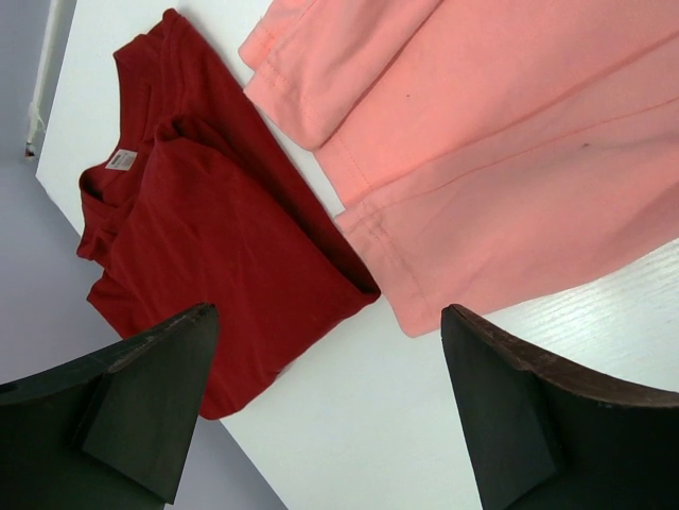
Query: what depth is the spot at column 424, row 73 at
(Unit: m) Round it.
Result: around 0.22 meters
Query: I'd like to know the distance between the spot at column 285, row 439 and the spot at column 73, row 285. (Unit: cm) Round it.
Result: around 30 centimeters
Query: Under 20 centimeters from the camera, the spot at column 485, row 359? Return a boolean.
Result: true
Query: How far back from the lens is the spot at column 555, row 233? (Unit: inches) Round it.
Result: around 8 inches
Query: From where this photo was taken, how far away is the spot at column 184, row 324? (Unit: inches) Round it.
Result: around 5 inches
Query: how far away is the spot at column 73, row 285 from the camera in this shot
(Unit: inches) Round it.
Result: around 19 inches
